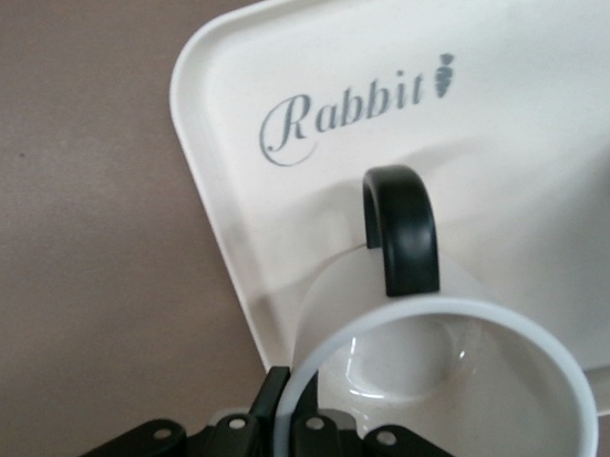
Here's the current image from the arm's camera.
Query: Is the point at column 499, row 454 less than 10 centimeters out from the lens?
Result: nope
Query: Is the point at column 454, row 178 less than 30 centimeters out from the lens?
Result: yep
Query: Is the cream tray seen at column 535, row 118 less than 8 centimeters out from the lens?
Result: nope
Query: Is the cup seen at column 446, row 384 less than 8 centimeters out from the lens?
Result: nope
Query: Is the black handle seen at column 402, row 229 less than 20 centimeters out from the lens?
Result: yep
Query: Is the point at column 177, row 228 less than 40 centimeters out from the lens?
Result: yep
